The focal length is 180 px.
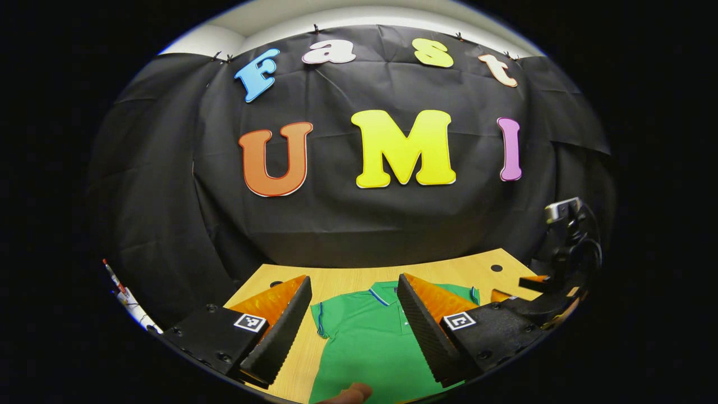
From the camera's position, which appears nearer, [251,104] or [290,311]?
[290,311]

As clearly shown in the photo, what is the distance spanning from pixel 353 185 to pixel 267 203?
31.7cm

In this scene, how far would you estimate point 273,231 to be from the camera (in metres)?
0.611

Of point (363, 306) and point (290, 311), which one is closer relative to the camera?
point (290, 311)

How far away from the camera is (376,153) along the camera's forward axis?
1.771ft

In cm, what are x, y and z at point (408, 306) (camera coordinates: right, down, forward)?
(3.7, 8.2, 10.8)

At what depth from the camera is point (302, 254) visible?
2.124ft

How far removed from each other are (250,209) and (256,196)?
62mm

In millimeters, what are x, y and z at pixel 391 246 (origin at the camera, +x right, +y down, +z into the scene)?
(121, 157, 610)

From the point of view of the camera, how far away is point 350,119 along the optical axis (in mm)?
528

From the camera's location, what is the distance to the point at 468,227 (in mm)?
572

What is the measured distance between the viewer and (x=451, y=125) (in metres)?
0.501

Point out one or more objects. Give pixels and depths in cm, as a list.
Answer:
- shirt (364, 336): 31.9 cm

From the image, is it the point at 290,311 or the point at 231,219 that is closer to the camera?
the point at 290,311

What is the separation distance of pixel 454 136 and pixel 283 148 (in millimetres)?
597

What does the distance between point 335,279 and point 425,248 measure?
13.73 inches

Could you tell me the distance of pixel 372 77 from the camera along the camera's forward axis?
488mm

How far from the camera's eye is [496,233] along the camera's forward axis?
565 mm
